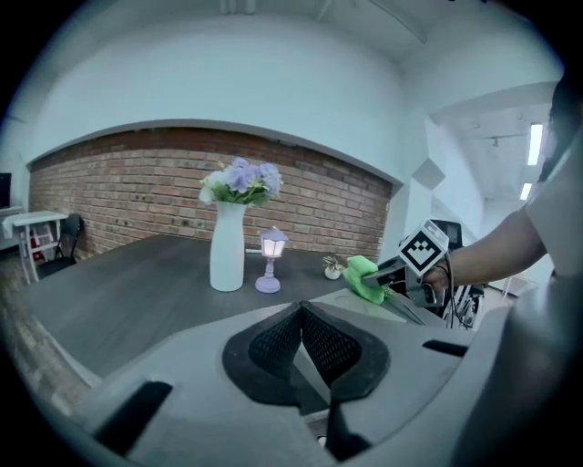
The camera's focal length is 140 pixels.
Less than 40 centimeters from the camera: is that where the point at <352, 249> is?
Nope.
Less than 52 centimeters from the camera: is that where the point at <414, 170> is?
Nope.
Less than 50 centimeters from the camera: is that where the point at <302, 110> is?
Nope.
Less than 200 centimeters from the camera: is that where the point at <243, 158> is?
Yep.
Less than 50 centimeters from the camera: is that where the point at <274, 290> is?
Yep.
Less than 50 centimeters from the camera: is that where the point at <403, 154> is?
Nope.
